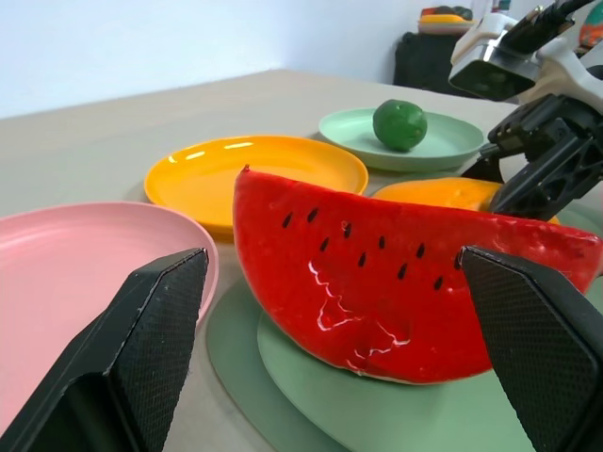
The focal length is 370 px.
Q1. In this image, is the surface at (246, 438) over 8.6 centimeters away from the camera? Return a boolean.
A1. true

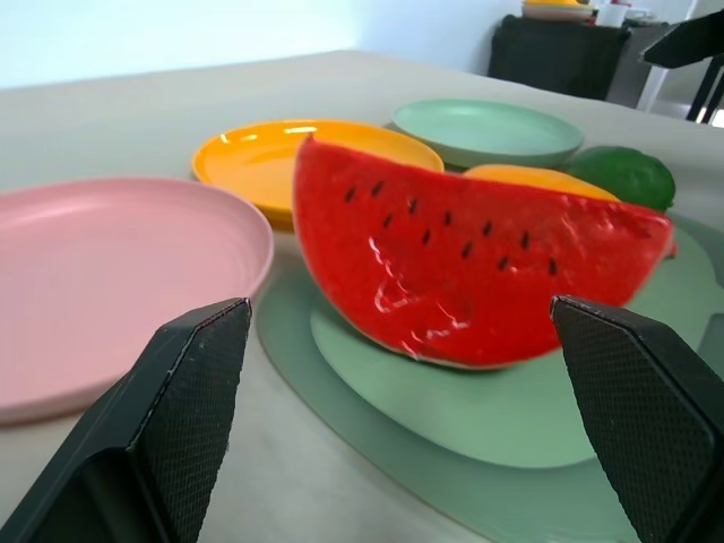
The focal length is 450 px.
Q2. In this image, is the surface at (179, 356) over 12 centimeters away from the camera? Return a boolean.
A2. false

